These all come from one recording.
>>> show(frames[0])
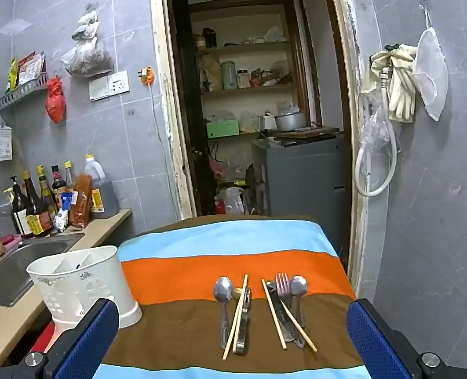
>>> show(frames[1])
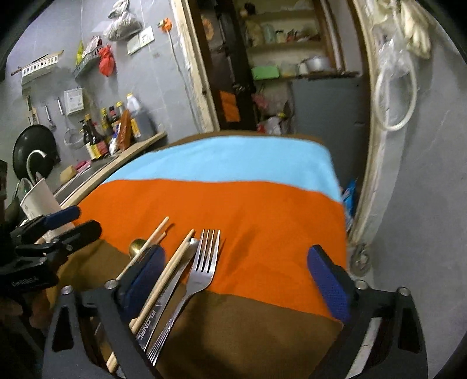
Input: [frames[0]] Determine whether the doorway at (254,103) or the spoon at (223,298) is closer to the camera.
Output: spoon
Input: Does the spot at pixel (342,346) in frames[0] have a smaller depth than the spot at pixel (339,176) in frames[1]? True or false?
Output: true
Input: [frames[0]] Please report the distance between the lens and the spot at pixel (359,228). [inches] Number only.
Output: 42.2
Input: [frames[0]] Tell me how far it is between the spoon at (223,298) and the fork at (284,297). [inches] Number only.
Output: 4.1
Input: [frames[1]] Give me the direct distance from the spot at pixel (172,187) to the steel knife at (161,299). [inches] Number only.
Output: 7.4
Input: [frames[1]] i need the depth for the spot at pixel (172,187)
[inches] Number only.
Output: 10.9
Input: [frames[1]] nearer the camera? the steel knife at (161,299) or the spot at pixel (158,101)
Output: steel knife at (161,299)
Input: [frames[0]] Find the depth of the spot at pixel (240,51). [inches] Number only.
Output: 83.5
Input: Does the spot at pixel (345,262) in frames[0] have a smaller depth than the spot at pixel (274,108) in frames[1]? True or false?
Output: true
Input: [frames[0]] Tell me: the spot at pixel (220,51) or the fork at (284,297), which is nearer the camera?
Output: fork at (284,297)
